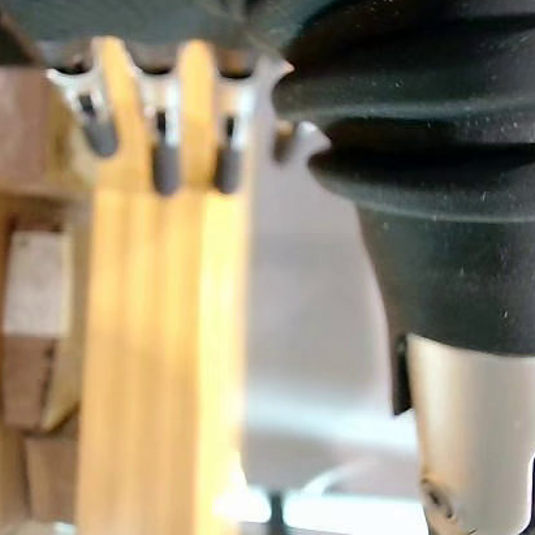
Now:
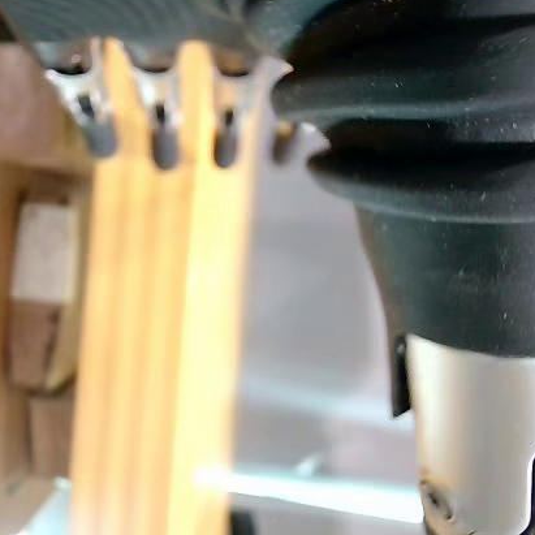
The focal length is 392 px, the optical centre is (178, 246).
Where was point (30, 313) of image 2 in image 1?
[24, 348]
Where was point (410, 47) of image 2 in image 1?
on the gripper
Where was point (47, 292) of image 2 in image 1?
[41, 325]
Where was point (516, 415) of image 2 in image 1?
on the gripper
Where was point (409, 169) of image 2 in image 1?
on the gripper
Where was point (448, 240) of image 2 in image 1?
on the gripper
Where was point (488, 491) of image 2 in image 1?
on the gripper
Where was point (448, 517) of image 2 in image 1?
on the gripper
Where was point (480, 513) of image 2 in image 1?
on the gripper
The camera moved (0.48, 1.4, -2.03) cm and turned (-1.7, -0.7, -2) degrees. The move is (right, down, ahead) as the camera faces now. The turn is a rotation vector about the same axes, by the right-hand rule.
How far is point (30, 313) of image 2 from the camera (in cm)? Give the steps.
Match in image 1: (24, 348)
Lens distortion: small
Without the rotation = (24, 348) rotated by (1.7, 0.7, 2) degrees = (27, 330)
Parallax in y = 330 - 313 = 17 px
Pixels from centre = 330 - 246 = 84 px
Depth = (focal length · move down - pixels from centre · move ahead) / parallax = (392 · 1.4 - 84 · (-2.03)) / 17 = (548.8 - (-170.52)) / 17 = 719.32 / 17 = 42.3 cm
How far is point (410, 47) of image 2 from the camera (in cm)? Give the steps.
Match in image 1: it moves with the camera, so can't triangulate
Estimated depth ≈ 5.1 cm
